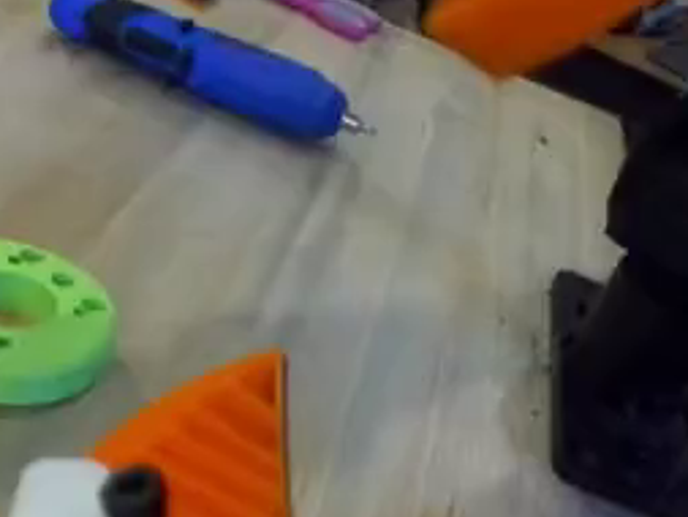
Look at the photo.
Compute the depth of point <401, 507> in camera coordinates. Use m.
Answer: Around 0.398 metres.
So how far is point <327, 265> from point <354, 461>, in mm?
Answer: Just about 155 millimetres.
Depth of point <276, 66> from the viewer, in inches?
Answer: About 25.4 inches.
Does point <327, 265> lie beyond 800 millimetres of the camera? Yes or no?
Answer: no
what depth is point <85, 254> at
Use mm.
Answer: Depth: 469 millimetres.
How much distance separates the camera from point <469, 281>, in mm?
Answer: The camera is 588 millimetres from point <469, 281>.
